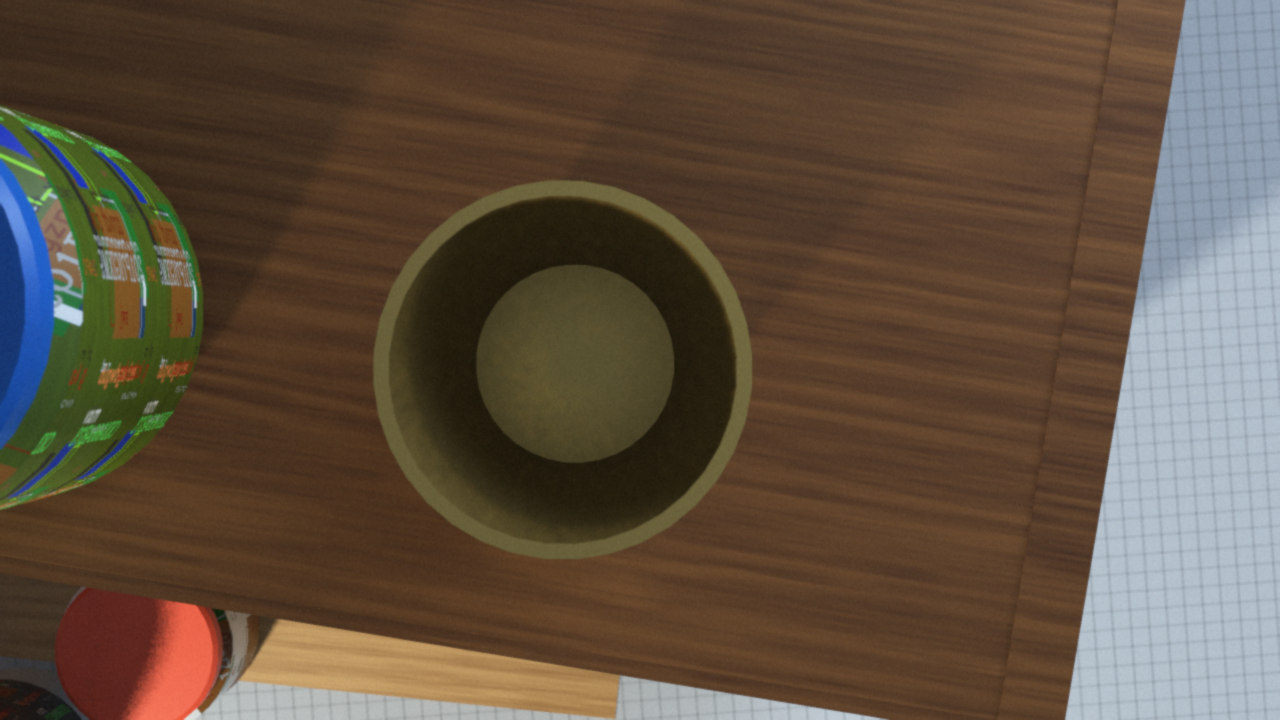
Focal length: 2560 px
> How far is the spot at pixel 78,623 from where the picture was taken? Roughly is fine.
About 1051 millimetres.
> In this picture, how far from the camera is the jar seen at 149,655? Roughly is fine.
That's 1051 millimetres.
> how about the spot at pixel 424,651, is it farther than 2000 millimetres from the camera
no
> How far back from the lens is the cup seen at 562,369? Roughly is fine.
The camera is 586 millimetres from the cup seen at 562,369.
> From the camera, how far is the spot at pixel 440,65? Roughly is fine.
I'd estimate 589 millimetres.
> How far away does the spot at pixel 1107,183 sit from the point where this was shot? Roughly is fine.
Close to 589 millimetres.
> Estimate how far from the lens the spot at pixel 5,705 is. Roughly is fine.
Roughly 1056 millimetres from the viewpoint.
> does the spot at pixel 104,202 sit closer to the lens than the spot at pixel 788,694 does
yes
